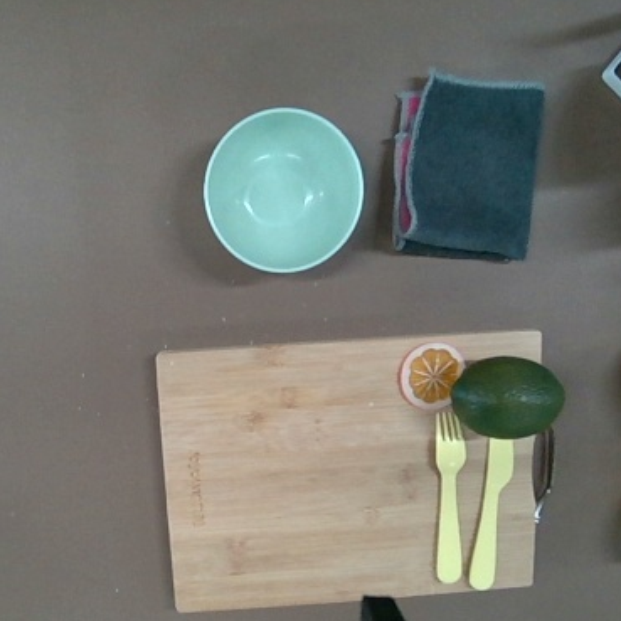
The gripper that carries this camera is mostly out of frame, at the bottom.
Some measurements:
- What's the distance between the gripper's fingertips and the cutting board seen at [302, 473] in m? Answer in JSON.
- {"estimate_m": 0.41}
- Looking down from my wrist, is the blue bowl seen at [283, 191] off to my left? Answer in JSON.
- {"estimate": false}
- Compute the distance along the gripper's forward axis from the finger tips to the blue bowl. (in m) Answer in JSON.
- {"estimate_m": 0.38}
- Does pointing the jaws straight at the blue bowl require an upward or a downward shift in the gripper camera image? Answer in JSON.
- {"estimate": "up"}
